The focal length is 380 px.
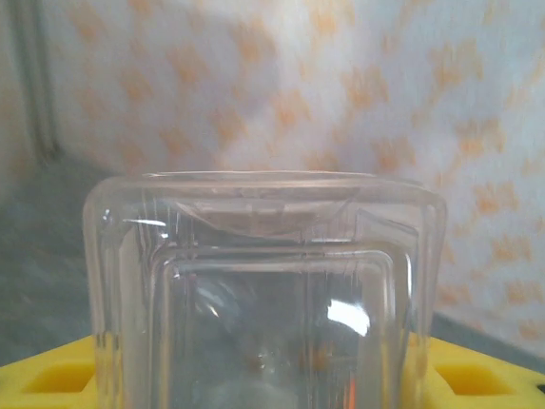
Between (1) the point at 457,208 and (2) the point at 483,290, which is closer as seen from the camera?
(1) the point at 457,208

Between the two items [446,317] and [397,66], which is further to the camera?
[446,317]

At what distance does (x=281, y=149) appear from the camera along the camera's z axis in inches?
20.39

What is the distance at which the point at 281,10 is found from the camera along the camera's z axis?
40.3 cm

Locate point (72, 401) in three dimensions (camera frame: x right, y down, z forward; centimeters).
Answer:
(-3.1, 3.1, 5.7)

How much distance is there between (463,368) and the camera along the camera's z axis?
0.071 metres

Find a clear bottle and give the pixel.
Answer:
[263,280]

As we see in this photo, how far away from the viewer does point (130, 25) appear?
45.7 cm

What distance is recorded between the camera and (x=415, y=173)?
0.488 meters

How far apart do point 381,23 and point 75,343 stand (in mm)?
406

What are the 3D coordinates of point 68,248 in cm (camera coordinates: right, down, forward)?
(-27.8, 6.0, 49.6)

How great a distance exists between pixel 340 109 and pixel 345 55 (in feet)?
0.214

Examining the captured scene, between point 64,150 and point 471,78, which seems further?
point 64,150

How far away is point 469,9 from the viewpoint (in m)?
0.359

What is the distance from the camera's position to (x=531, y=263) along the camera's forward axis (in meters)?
0.530

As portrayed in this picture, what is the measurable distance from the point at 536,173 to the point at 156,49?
1.592ft

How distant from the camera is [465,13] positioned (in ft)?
1.187

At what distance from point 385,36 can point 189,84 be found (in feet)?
0.812
